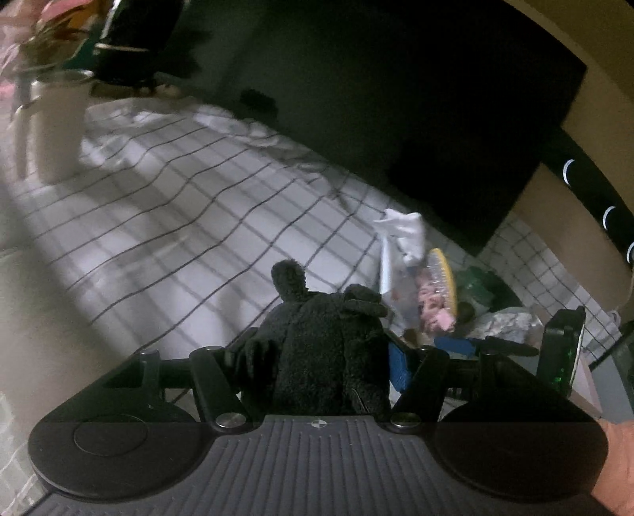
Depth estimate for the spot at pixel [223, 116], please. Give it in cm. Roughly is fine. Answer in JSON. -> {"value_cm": 52}
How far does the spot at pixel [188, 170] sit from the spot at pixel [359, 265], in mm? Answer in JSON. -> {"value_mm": 257}
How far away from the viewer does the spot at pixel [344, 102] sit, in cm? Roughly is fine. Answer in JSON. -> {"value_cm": 41}
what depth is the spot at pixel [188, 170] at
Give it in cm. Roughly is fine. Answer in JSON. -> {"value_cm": 35}
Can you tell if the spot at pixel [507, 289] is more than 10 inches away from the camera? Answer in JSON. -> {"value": true}
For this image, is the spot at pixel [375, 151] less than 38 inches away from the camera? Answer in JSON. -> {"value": true}
